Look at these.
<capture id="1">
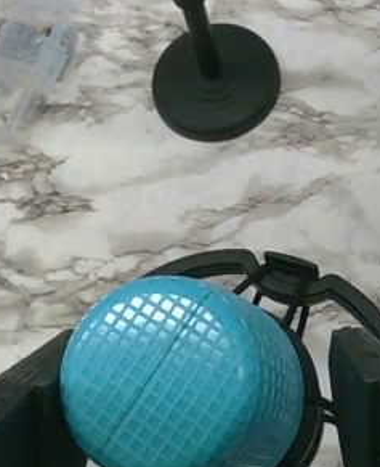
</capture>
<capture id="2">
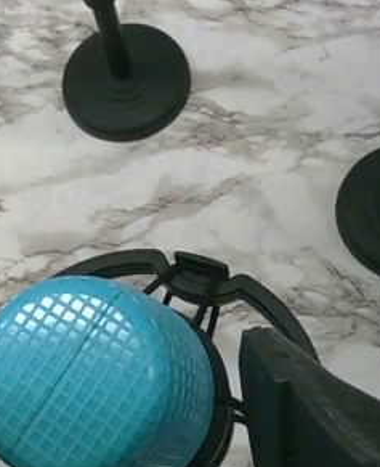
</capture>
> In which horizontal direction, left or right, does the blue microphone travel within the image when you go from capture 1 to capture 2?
Left
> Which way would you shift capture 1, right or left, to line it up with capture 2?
Left
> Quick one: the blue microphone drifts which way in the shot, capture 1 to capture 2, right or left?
Left
